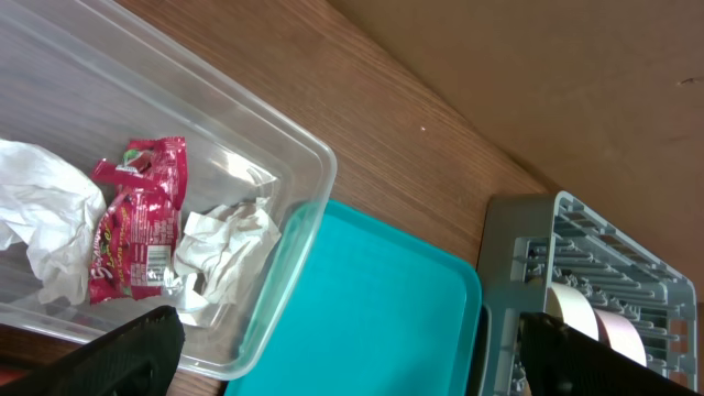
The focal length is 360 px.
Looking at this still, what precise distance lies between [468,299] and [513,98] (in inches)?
10.95

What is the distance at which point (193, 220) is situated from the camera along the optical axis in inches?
11.39

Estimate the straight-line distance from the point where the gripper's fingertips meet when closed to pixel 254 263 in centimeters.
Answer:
23.4

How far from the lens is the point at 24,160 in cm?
24.1

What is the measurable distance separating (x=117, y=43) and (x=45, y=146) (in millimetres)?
99

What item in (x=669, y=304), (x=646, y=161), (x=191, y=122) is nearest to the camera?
(x=191, y=122)

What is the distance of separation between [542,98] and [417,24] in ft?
0.608

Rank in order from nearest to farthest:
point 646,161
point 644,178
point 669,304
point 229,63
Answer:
point 229,63 < point 646,161 < point 644,178 < point 669,304

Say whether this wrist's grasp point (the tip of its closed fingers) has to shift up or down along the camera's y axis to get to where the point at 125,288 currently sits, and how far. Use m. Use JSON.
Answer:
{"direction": "down", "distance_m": 0.031}

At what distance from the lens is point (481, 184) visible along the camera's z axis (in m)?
0.547

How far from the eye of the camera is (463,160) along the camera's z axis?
20.92 inches

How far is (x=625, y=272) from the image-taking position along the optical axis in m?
0.655

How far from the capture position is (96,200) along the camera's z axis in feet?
0.869

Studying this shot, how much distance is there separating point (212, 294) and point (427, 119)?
357 millimetres

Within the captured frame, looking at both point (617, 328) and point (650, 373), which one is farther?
point (617, 328)

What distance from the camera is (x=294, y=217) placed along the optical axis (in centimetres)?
35.9

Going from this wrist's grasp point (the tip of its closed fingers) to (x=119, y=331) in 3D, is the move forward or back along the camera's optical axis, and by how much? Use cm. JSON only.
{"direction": "back", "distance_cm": 2.0}

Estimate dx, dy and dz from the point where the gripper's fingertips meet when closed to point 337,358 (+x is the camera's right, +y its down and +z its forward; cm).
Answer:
(-1.6, 13.8, 29.1)

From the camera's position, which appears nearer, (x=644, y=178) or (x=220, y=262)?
(x=220, y=262)

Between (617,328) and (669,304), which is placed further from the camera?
(669,304)

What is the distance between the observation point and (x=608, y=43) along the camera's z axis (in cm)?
35.5

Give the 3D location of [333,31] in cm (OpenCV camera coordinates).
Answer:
(-2.4, -20.5, 43.5)

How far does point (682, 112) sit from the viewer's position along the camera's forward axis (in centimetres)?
39.7

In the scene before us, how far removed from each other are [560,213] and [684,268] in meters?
0.451

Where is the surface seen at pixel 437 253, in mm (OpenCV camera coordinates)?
(109, 70, 463)

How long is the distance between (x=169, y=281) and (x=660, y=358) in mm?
860

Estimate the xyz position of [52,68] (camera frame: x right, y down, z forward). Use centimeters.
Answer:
(-24.1, -10.5, 28.4)
